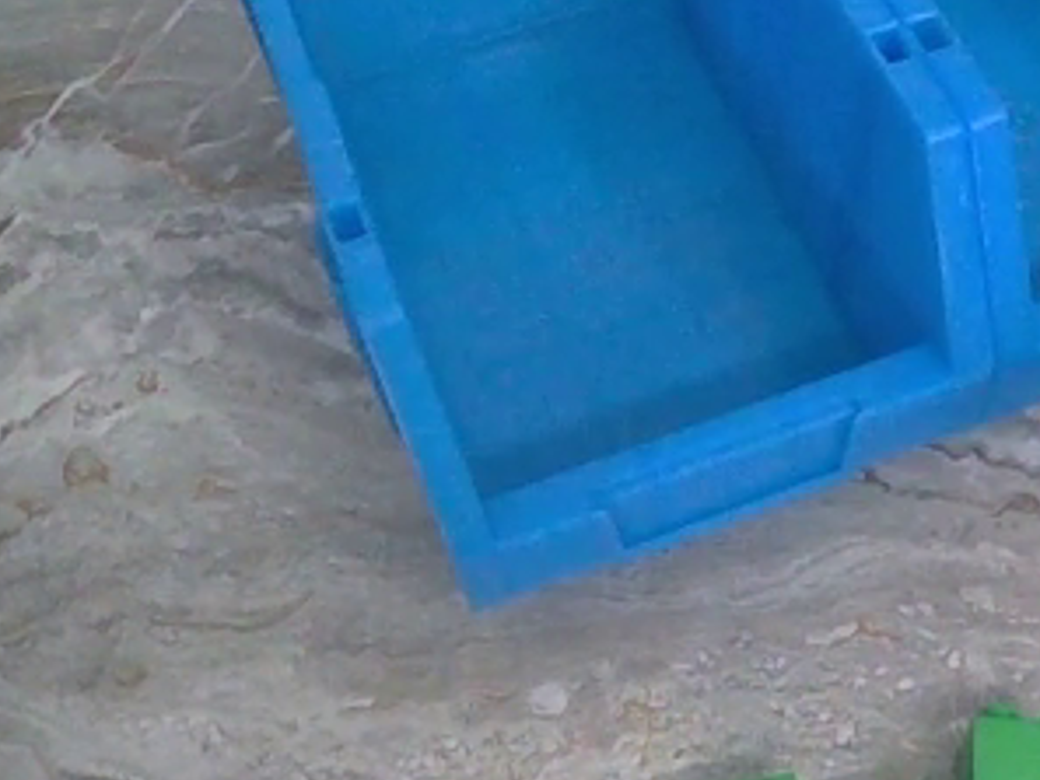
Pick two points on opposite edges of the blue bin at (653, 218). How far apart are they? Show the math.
Actual span ≈ 14.9 cm
Edges: (318, 209), (890, 18)
Span in the image = √((890 - 318)² + (209 - 18)²) = 603 px
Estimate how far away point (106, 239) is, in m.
0.468
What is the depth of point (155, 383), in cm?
44.0
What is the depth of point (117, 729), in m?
0.388
